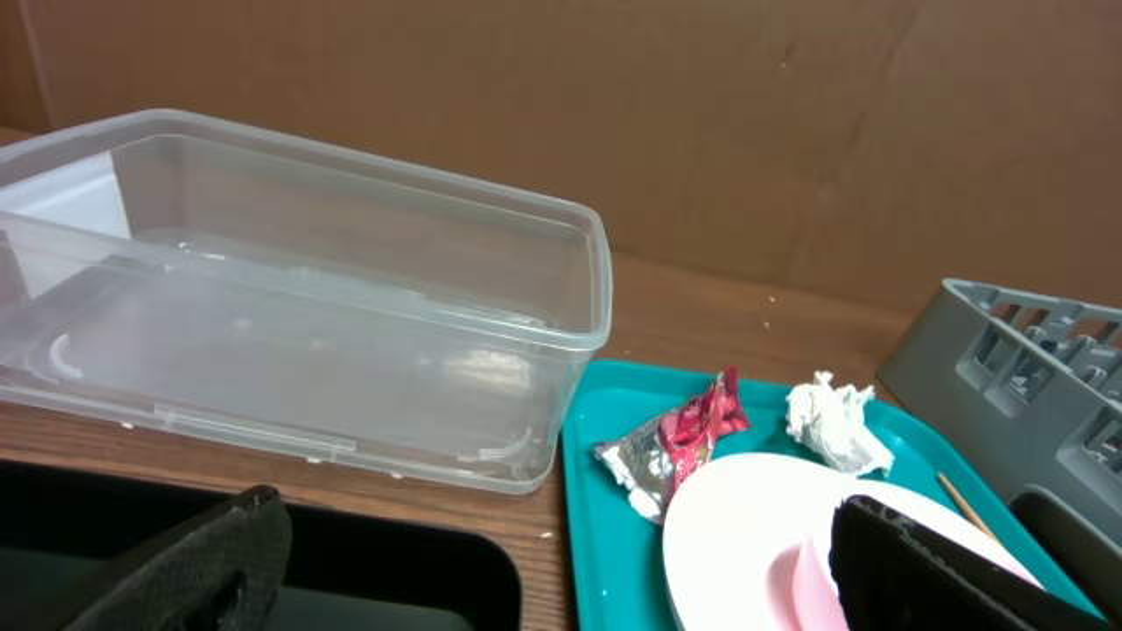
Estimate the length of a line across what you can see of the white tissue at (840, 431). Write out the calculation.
True span ≈ 5.5 cm
Endpoints: (840, 388), (840, 470)
Span in pixels = 470 − 388 = 82 px
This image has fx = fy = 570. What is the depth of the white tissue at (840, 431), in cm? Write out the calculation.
Distance from the camera = focal length × true span / span in pixels = 570 × 5.5 / 82 = 38.2 cm
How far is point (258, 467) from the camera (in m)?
0.28
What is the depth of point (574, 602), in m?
0.26
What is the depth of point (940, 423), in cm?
45.8
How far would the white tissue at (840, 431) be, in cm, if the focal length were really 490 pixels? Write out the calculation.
Distance from the camera = focal length × true span / span in pixels = 490 × 5.5 / 82 = 32.9 cm
